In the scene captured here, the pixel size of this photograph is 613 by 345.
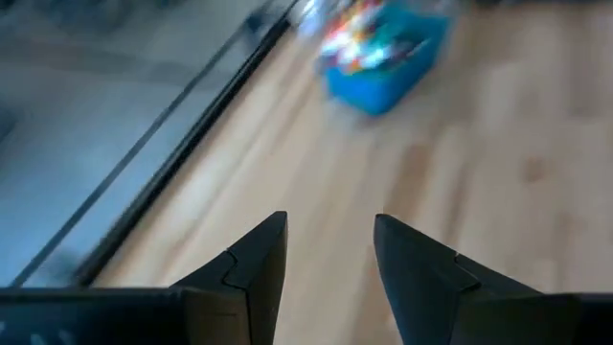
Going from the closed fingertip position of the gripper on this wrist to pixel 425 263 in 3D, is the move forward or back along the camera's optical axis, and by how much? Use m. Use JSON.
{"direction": "back", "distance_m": 0.037}

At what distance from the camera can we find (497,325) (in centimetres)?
5.1

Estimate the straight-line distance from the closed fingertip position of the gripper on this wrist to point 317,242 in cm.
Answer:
27.5

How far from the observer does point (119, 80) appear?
2425mm

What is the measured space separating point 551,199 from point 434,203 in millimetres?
125

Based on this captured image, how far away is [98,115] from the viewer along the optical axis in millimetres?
2194

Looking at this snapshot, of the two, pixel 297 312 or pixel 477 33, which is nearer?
pixel 297 312

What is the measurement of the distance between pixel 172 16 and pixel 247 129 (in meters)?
3.022

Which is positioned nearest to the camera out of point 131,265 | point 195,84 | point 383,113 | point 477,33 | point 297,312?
point 297,312

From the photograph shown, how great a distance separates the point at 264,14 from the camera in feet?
2.182

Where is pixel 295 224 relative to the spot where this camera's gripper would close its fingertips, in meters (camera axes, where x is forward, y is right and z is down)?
(0.289, -0.027, 0.045)

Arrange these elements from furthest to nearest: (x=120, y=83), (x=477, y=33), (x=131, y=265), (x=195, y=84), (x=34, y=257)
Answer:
1. (x=120, y=83)
2. (x=195, y=84)
3. (x=34, y=257)
4. (x=477, y=33)
5. (x=131, y=265)

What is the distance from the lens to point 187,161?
51.0 centimetres

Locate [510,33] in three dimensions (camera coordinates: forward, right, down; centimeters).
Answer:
(52.7, 34.6, -24.3)

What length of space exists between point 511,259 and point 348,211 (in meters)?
0.182

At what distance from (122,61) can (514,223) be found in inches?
120.46

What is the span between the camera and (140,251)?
426mm

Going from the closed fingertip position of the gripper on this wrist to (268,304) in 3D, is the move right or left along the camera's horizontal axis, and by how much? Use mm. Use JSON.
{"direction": "left", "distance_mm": 20}

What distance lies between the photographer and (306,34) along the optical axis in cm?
66.3

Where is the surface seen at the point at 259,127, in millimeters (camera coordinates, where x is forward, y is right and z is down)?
(520, -83, -78)

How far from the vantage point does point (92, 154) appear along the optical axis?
195.5 cm

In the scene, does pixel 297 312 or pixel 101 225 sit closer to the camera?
pixel 297 312

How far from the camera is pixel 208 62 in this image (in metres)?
2.316

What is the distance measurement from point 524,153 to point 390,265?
0.387 meters

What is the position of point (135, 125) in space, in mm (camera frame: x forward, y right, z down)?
(2038, -1144, -328)

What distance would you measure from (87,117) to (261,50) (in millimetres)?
2181

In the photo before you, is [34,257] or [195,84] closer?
[34,257]
